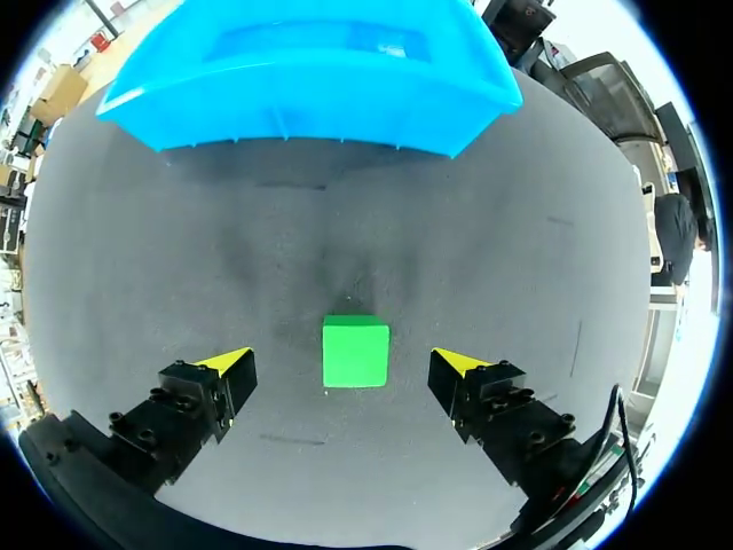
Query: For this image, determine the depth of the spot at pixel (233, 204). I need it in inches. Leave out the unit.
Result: 4.9
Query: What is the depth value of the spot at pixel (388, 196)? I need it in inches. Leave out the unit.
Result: 5.1
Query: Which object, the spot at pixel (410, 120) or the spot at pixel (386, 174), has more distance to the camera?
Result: spot at pixel (386, 174)
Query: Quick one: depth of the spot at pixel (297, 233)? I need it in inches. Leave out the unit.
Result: 4.9
